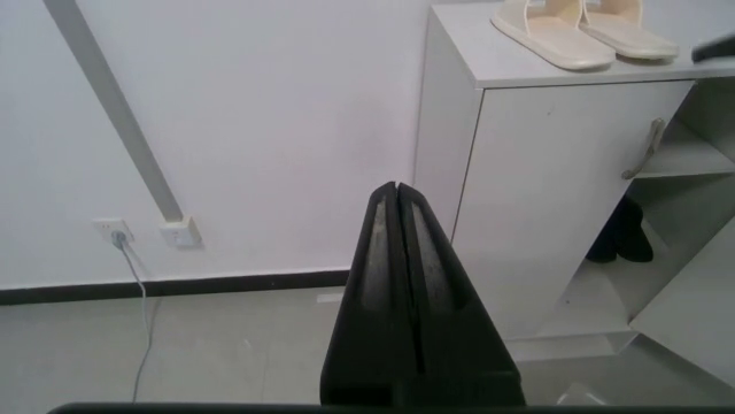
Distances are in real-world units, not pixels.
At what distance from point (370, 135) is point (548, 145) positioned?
41.0 cm

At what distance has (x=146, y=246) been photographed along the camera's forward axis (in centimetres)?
101.5

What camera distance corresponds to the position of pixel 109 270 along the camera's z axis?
1.072 meters

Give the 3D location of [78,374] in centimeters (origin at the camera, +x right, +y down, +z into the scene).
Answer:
(-77.8, 44.4, 101.0)

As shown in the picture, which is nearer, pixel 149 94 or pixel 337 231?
pixel 149 94

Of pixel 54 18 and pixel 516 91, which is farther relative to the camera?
pixel 54 18

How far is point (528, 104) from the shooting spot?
0.461 meters

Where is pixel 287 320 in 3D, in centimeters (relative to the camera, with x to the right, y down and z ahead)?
(-22.9, 32.4, 111.5)

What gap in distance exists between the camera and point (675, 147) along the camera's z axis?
2.292ft

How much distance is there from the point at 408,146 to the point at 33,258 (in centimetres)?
105.5

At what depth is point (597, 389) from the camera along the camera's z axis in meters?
1.009

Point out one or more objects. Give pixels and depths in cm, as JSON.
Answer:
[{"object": "cream slippers", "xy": [586, 32], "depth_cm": 50.7}]

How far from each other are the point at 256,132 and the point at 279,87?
11.7 centimetres

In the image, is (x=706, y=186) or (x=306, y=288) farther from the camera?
(x=306, y=288)

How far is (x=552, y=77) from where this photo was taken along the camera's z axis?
1.445 ft

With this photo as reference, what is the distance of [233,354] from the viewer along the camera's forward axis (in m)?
1.050

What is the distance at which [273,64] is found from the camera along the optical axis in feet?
2.351

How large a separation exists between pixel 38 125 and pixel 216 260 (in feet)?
1.659
